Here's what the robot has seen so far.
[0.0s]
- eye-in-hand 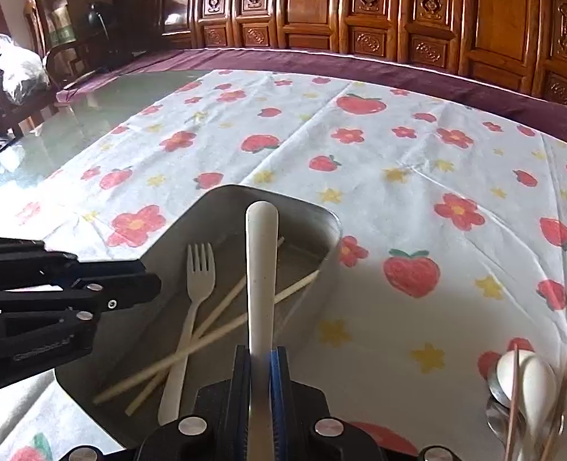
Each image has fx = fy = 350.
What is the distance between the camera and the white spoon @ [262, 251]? 10.5 centimetres
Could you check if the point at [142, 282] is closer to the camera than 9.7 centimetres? No
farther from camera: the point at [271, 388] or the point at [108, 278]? The point at [108, 278]
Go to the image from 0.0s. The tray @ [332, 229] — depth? 25.7 centimetres
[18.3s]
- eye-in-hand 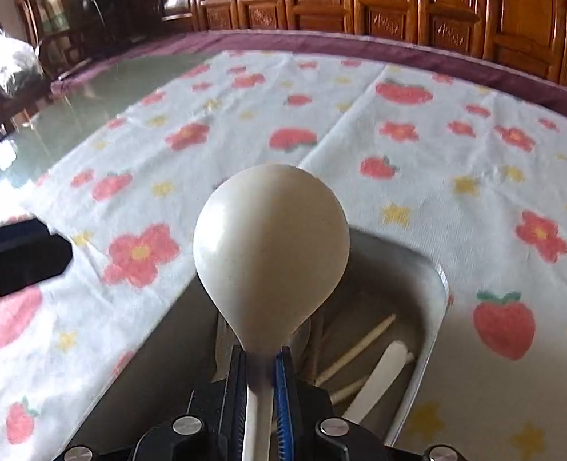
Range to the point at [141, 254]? 26.7 centimetres
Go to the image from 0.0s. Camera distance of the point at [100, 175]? 44.6 centimetres
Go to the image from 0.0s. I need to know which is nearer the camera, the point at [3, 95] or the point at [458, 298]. The point at [458, 298]
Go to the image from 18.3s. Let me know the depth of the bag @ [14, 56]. 120.9 centimetres
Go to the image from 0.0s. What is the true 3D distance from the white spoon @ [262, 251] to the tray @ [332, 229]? 15.8 centimetres
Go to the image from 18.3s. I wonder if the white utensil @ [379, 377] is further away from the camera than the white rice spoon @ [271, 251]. Yes
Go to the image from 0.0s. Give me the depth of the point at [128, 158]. 47.1 centimetres
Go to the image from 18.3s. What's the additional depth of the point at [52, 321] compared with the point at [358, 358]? 3.9 centimetres
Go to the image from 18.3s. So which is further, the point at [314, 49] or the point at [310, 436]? The point at [314, 49]
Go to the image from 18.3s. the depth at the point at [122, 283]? 24.8 centimetres
